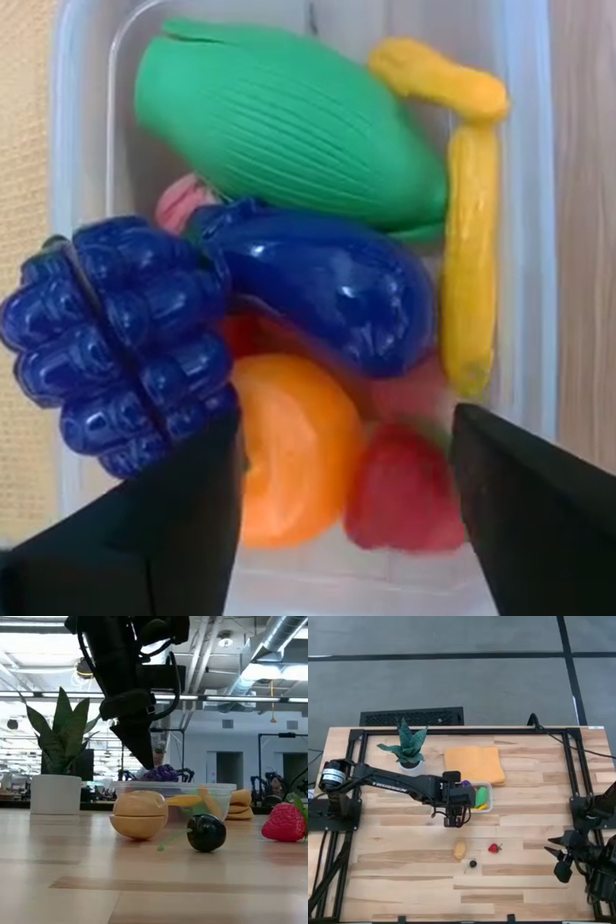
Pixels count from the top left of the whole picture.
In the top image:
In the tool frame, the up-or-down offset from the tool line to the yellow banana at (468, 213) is 33 mm up.
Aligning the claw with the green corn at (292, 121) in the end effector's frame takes 9 mm left and 53 mm up.
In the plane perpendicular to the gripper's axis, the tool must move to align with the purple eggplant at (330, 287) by 1 mm left and 18 mm up.
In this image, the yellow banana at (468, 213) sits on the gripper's right.
